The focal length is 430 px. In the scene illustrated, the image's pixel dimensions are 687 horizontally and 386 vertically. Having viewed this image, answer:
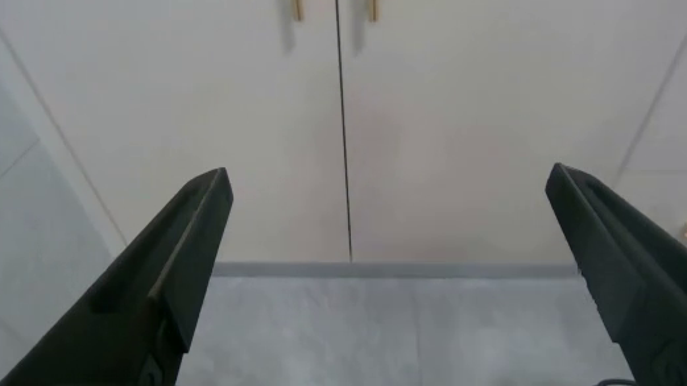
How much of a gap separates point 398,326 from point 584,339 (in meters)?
0.363

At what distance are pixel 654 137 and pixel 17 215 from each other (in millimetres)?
907

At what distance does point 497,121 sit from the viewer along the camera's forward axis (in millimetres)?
588

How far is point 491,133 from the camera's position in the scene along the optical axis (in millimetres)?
602

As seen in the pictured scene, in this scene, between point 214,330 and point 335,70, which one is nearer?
point 335,70

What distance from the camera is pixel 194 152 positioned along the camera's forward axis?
2.103 ft

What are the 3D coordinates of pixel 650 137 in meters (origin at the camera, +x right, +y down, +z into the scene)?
(0.447, -0.081, 0.596)

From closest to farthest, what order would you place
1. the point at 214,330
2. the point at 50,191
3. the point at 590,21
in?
the point at 590,21 < the point at 50,191 < the point at 214,330

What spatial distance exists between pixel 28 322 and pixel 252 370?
1.189ft

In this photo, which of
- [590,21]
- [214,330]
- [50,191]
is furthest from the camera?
[214,330]

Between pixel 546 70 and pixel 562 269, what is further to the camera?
pixel 562 269

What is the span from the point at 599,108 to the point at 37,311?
2.773 feet

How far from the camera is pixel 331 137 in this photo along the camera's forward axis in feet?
2.025

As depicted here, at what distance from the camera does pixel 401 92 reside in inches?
22.15

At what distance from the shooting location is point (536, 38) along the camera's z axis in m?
0.504

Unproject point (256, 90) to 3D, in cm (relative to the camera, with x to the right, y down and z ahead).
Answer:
(-11.4, -13.5, 56.6)

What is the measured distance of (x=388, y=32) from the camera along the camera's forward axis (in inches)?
19.97

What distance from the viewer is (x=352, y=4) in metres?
0.486

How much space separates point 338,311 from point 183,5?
628 millimetres

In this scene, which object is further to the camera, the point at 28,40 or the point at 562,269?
the point at 562,269

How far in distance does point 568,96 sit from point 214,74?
0.468 meters

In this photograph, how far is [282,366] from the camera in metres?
0.793

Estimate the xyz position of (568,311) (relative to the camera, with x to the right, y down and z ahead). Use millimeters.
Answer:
(461, 243, 844)
